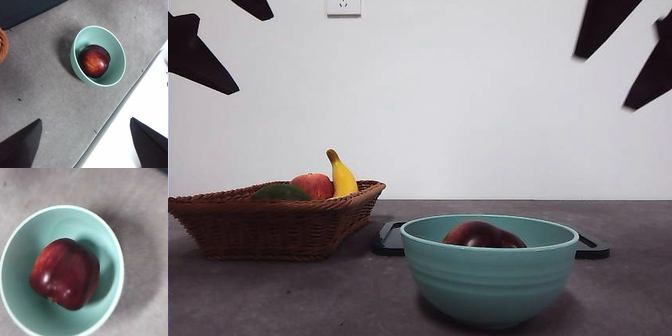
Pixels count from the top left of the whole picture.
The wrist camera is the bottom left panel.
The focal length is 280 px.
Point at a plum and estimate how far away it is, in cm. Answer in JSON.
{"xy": [65, 274], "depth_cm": 24.9}
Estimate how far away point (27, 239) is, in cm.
27.2
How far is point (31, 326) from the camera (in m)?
0.251
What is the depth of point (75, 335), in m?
0.235
